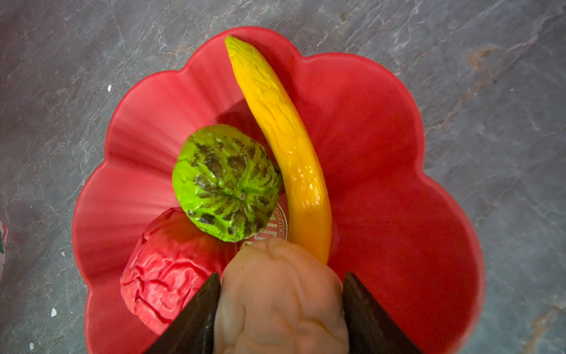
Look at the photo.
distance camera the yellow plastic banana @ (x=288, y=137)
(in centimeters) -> 11.8
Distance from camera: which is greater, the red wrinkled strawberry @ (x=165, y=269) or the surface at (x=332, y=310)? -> red wrinkled strawberry @ (x=165, y=269)
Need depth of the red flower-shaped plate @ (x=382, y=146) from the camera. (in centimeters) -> 11.6
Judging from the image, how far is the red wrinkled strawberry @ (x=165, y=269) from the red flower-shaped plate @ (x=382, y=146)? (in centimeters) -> 14.2
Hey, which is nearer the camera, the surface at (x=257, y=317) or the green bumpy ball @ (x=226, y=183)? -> surface at (x=257, y=317)
